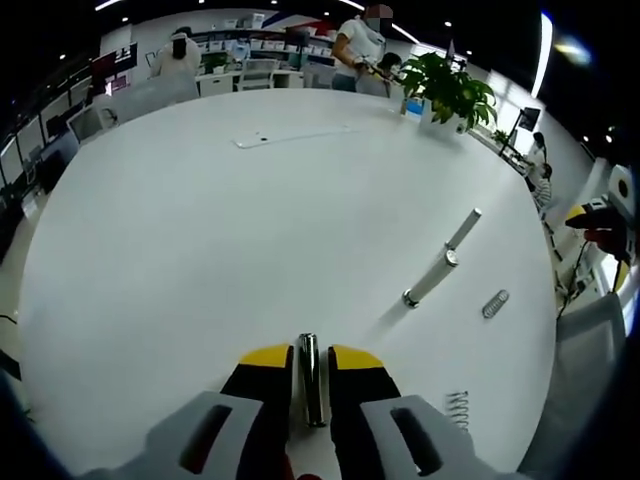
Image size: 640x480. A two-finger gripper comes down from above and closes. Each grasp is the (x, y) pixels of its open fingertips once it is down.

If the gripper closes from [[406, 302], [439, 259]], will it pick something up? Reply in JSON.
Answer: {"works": true}

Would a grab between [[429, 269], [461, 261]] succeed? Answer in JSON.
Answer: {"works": false, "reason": "finger_hits_object"}

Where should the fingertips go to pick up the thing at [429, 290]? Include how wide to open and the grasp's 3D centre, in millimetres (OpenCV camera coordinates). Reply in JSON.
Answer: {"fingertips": [[411, 283], [443, 281]], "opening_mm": 32, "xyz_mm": [82, 24, 136]}

